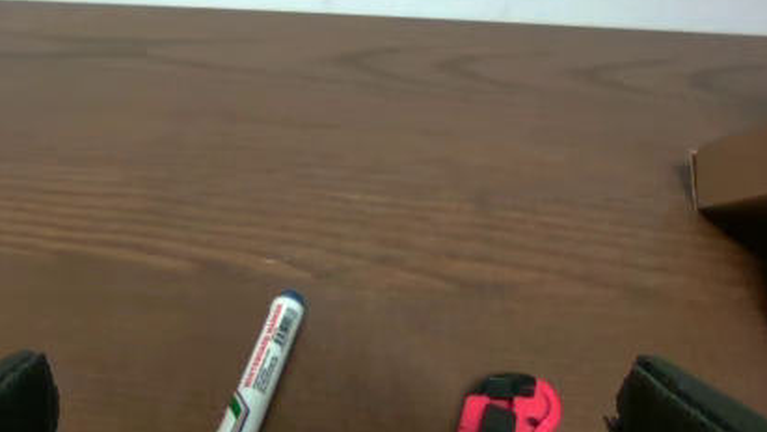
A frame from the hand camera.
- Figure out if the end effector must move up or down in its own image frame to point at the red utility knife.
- Down
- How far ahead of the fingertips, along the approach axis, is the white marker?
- 0.103 m
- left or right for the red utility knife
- Right
